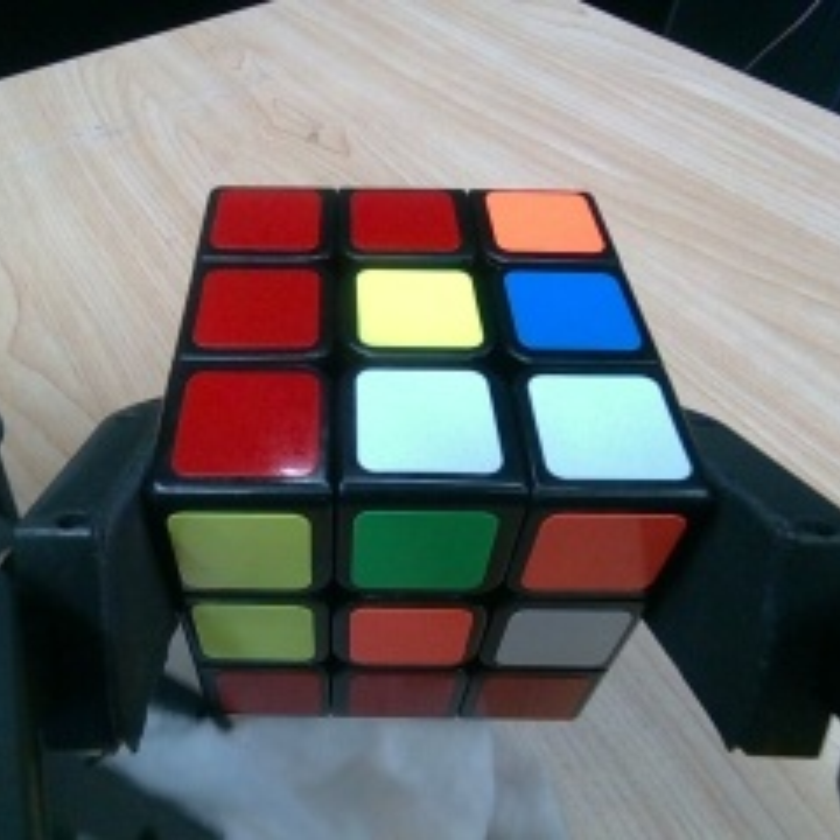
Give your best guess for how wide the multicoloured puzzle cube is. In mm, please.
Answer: About 49 mm.
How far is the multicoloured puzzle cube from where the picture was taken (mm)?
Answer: About 66 mm.
